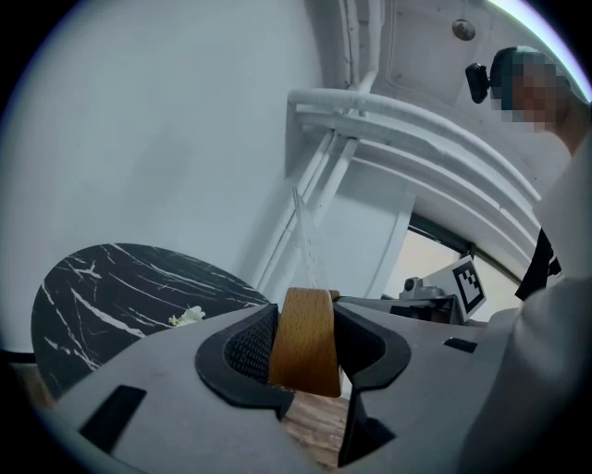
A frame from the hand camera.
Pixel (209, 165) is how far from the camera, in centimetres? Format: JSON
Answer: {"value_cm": 60}
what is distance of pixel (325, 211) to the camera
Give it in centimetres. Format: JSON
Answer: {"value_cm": 88}
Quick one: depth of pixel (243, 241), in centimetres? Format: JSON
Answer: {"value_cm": 108}
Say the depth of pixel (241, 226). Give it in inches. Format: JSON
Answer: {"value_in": 39}
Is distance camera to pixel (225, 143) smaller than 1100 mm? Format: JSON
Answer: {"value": true}
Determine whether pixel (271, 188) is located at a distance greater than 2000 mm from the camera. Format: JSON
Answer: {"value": false}
